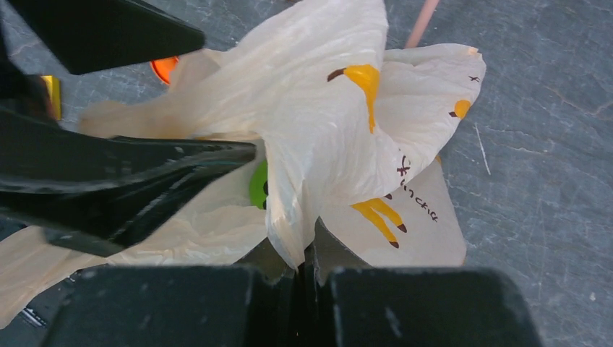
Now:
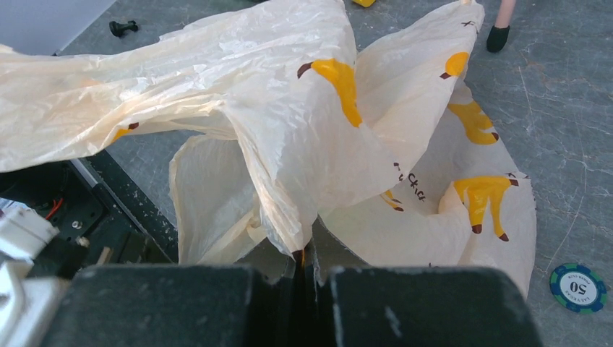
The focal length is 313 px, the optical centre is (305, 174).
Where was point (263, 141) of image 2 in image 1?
moved
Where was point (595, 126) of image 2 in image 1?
[460, 150]
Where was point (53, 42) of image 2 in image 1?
out of view
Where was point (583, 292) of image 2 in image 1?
hidden
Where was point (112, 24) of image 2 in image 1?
out of view
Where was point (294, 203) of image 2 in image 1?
moved
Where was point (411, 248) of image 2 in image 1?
hidden
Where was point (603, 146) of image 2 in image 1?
[462, 167]
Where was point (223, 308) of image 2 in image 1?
on the gripper
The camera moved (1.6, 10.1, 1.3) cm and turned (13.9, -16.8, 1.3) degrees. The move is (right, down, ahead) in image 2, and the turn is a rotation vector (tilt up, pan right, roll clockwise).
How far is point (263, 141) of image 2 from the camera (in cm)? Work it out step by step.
In image 1: it moved, so can't triangulate
Depth by eye ≈ 9.8 cm
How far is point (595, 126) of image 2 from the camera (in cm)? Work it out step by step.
In image 1: (460, 150)
Lens distortion: small
With the camera's turn undone = (460, 150) rotated by (-13.9, 16.8, -1.3) degrees = (601, 225)
Shift in y = 225 − 126 = 99 px
Pixels from centre = 225 − 174 = 51 px
Depth = (focal length × move down − pixels from centre × move ahead) / shift = (313 × 10.1 − 51 × 1.3) / 99 = (3161.3 − 66.3) / 99 = 3095 / 99 = 31.3 cm
